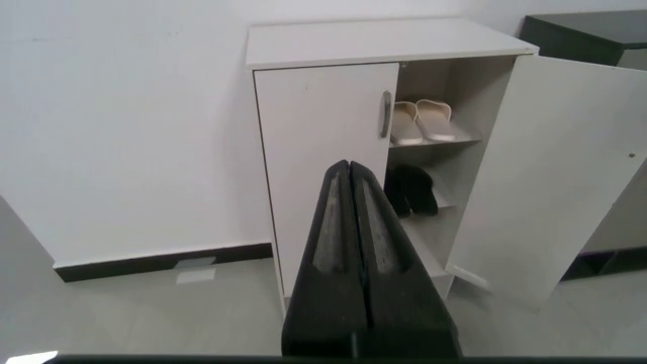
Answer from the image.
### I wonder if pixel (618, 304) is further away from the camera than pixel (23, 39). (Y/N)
Y.

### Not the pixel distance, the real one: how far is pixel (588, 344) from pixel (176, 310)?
146.2 centimetres.

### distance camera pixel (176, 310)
121.5 centimetres.

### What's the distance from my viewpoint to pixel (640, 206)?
105.7 centimetres.

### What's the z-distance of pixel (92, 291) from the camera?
127.0 centimetres.

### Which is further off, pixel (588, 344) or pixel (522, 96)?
Pixel (588, 344).

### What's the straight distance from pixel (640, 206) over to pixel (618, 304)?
43.2 centimetres.

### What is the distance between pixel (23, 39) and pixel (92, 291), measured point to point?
91.0 centimetres.

